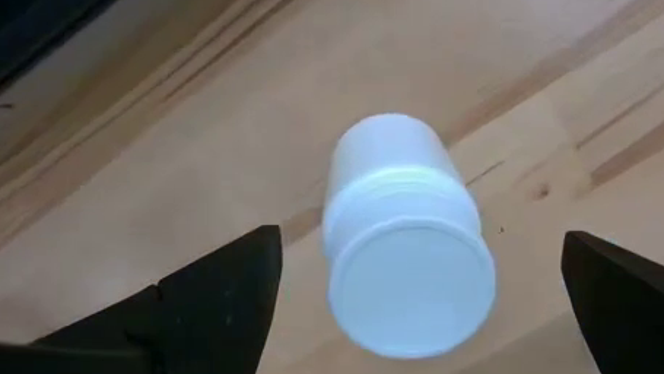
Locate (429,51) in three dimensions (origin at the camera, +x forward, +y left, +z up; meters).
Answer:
(0.145, -0.031, 0.042)

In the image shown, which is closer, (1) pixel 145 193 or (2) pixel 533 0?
(2) pixel 533 0

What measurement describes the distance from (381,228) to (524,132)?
0.087m

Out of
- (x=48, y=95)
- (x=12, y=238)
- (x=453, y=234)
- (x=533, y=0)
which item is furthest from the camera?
(x=12, y=238)

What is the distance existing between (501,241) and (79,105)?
0.491ft

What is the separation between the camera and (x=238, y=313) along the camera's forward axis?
85 mm

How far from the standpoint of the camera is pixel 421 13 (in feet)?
0.460

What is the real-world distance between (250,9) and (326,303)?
108mm

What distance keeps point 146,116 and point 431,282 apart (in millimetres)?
110

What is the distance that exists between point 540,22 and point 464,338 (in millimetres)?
100

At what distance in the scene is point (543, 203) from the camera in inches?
6.42

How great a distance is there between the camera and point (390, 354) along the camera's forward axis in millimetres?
101

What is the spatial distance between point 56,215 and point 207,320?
0.410 ft

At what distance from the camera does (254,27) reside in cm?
14.5

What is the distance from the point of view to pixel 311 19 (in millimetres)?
143

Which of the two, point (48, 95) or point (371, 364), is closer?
point (48, 95)

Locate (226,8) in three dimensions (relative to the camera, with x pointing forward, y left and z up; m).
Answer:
(0.143, 0.031, 0.053)

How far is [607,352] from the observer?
0.085 metres

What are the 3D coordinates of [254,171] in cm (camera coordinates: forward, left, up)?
(16.4, 2.5, 0.5)

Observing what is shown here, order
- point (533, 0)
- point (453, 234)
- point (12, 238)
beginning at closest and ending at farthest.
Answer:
1. point (453, 234)
2. point (533, 0)
3. point (12, 238)

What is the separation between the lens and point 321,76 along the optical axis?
15.0cm

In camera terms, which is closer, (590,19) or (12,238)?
(590,19)

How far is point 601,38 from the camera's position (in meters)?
0.139
